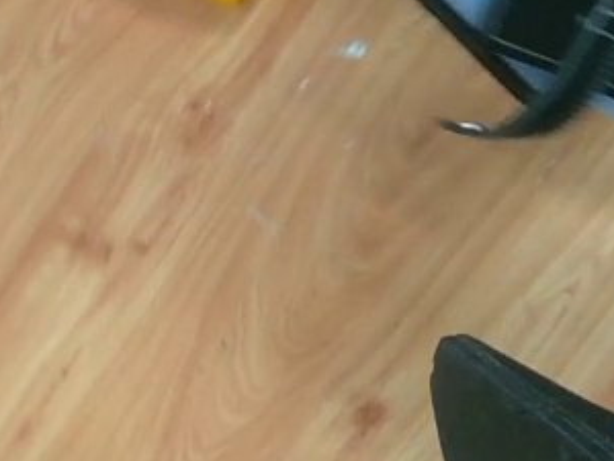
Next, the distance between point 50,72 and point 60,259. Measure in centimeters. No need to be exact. Approx. 11cm
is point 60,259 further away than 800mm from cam No
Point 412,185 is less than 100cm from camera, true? Yes
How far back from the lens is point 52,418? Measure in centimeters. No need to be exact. Approx. 44cm
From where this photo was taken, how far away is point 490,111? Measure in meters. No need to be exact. Approx. 0.41m
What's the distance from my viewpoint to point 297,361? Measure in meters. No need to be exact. Approx. 0.41m
